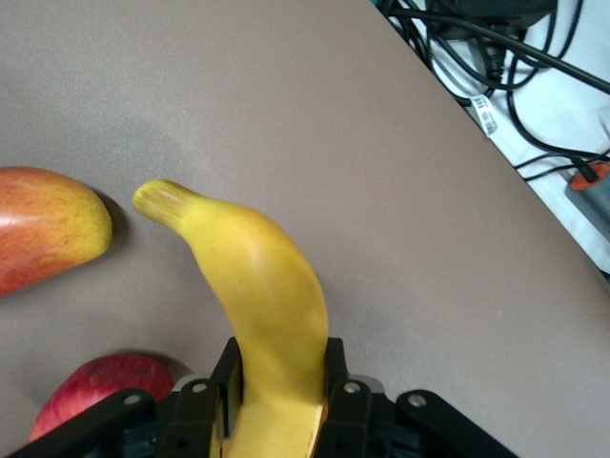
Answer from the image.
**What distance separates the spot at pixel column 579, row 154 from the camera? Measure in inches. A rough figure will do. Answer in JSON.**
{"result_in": 12}

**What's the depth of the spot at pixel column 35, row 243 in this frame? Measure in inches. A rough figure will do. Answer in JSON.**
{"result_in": 7}

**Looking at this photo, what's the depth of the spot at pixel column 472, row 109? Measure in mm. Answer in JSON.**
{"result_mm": 280}

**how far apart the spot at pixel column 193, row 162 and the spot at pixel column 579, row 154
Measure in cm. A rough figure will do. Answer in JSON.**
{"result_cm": 31}

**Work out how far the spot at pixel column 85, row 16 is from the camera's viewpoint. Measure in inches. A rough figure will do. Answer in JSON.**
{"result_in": 9}

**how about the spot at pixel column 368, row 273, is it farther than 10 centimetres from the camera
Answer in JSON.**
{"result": true}

